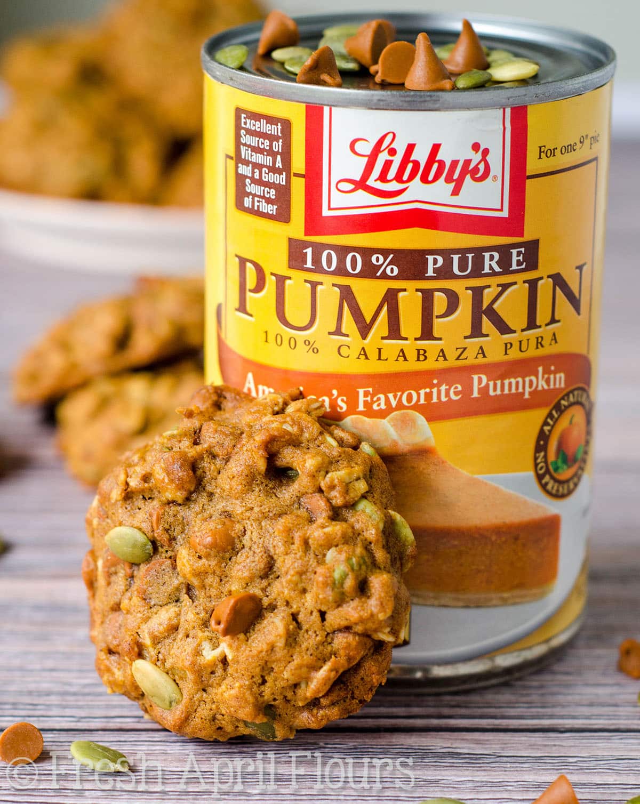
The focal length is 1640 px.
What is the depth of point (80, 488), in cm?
41.9
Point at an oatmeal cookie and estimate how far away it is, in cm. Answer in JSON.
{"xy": [247, 569], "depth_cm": 28.4}
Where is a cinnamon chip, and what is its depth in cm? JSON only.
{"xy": [427, 68], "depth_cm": 29.0}
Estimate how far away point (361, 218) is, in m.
0.291
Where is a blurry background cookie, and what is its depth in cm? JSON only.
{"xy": [115, 338], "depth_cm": 42.1}
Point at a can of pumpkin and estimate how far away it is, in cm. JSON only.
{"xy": [429, 308], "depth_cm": 29.6}
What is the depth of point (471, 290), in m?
0.295
